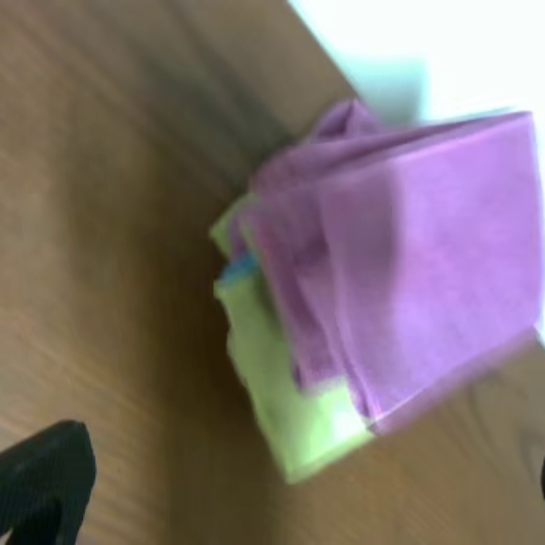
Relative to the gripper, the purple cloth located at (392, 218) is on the right.
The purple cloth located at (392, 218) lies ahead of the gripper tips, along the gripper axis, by 0.134 m.
